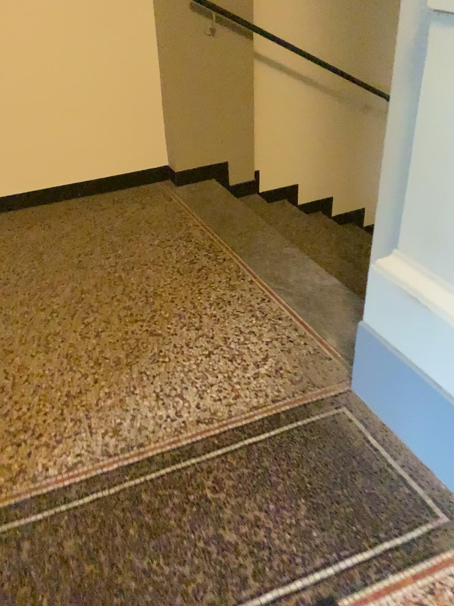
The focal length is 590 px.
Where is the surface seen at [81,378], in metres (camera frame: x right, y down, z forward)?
(-0.54, 0.28, 2.18)

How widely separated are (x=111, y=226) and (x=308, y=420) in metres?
1.75

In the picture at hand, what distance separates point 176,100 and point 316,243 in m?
1.15

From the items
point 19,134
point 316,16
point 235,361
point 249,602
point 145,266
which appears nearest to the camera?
point 249,602

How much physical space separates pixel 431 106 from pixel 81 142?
240cm

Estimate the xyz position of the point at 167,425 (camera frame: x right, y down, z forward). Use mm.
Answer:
(-195, 406, 1956)

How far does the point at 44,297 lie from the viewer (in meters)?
2.67

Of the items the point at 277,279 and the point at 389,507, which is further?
the point at 277,279

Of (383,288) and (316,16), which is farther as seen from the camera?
(316,16)

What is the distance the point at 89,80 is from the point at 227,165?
0.98m

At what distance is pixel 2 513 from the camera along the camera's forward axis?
1.69 m

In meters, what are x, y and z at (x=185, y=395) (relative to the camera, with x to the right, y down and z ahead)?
(-0.15, 0.32, 2.08)

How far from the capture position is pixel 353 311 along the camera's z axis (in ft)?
8.24

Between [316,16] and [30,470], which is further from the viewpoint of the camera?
[316,16]

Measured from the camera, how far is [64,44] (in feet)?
10.3

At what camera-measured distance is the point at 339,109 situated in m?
4.09

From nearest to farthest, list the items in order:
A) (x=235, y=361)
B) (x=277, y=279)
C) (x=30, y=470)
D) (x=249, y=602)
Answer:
(x=249, y=602) < (x=30, y=470) < (x=235, y=361) < (x=277, y=279)

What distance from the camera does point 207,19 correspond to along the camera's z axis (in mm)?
3266

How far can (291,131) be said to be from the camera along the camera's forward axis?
3994 mm

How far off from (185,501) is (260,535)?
0.24m

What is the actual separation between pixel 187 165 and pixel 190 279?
1.18m

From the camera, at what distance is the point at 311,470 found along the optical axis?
1772mm

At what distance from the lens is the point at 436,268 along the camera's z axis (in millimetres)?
1596
